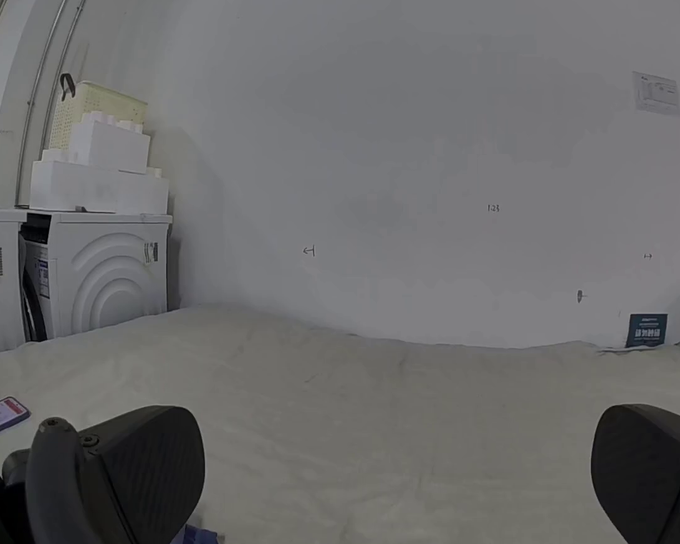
Taking depth into account, the surface at [187, 329] and the surface at [619, 255] are 146.9 cm apart.
The surface at [187, 329] appears at a camera distance of 104.6 cm.
Relative to the surface at [102, 204], the surface at [181, 242] is further back by 43.8 cm.
The camera is separated from the surface at [619, 255] by 97.6 cm.
The surface at [422, 82] is at a depth of 112.0 cm.
The distance between the lens and the surface at [547, 15] is 93.6 cm.
